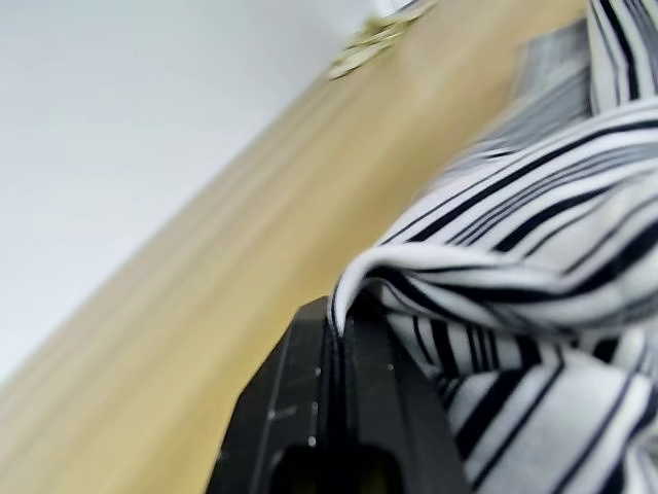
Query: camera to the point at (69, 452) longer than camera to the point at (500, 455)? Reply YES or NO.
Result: YES
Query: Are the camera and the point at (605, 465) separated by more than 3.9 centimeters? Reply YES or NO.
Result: YES
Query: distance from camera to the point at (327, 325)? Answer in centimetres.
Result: 7.0 centimeters
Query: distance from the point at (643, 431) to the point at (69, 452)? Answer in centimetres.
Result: 34.0 centimeters
